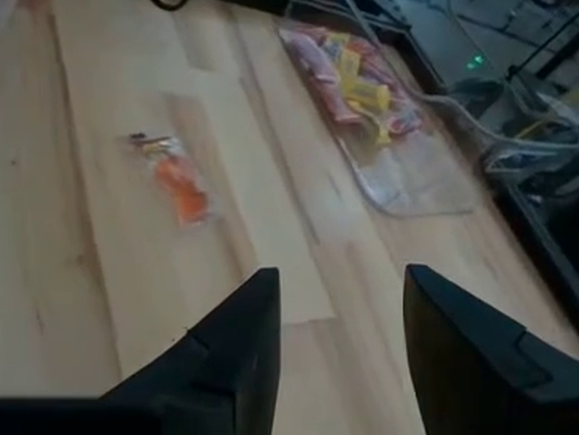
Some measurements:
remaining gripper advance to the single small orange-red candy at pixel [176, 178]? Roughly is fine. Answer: 0.20 m
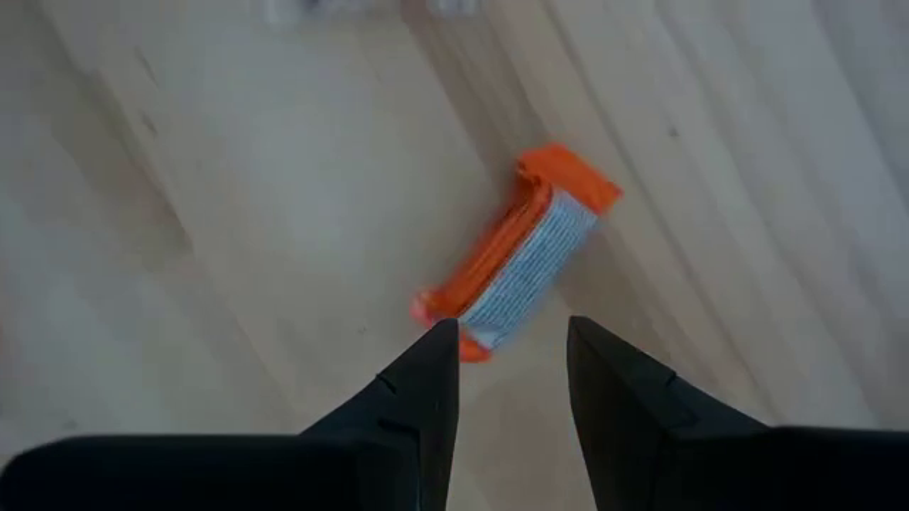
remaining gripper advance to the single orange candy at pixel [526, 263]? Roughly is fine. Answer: 0.06 m
